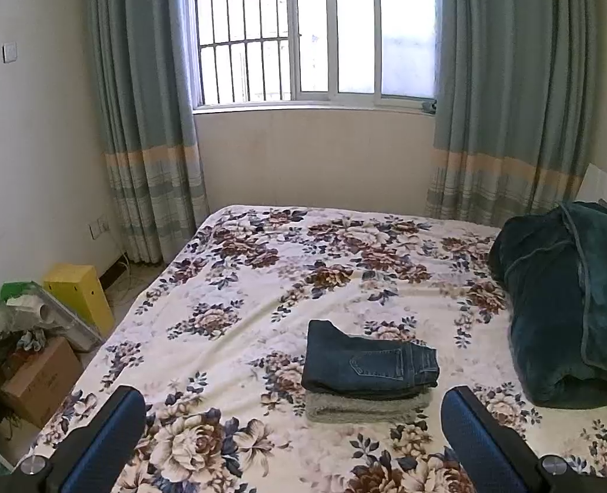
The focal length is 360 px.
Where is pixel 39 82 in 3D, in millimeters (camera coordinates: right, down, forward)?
(-1349, -894, 1348)

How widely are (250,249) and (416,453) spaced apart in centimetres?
100.7

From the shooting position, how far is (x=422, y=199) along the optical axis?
73.89 inches

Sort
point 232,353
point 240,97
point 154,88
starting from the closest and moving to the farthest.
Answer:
point 232,353
point 154,88
point 240,97

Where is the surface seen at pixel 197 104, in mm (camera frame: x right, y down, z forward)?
(-634, -881, 2011)

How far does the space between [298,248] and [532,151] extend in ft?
4.229

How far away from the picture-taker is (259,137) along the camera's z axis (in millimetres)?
1911

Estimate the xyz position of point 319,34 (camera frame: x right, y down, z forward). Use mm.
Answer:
(97, -1183, 1753)

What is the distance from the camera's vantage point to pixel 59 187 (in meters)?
1.652

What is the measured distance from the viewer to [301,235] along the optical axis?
1533 millimetres

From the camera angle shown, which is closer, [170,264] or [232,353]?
[232,353]

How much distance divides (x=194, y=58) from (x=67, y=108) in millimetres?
803

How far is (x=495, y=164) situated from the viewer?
5.230ft

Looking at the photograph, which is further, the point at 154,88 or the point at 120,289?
the point at 120,289

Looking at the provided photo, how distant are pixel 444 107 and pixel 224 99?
129.6cm

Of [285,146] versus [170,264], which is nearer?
[170,264]

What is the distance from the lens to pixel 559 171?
1506 mm

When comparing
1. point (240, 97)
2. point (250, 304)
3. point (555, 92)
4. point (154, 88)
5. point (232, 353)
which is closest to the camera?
point (232, 353)

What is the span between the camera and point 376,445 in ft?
2.313

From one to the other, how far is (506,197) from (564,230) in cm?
78.8

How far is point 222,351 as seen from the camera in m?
0.958

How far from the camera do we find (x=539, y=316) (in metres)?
0.813

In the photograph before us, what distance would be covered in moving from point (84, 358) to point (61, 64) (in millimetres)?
1608
